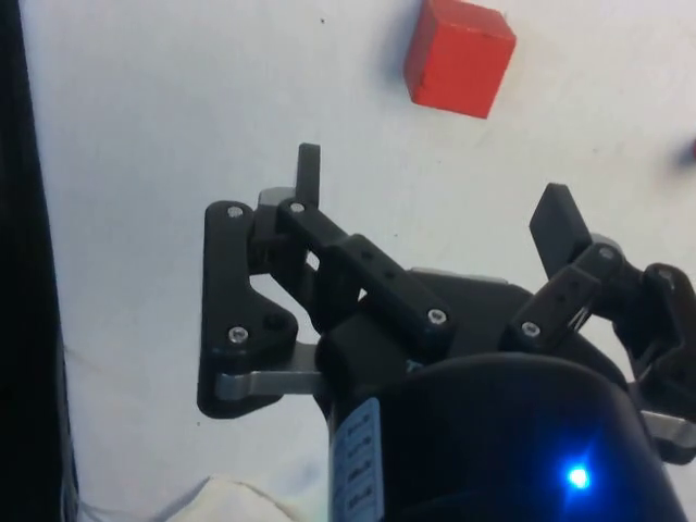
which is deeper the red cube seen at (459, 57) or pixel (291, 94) pixel (291, 94)
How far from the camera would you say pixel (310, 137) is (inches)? 18.2 inches
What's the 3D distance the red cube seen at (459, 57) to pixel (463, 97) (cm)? 2.5 centimetres
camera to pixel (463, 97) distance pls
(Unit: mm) 396 millimetres
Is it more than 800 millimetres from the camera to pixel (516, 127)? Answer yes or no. no
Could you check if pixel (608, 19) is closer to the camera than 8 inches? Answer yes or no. no
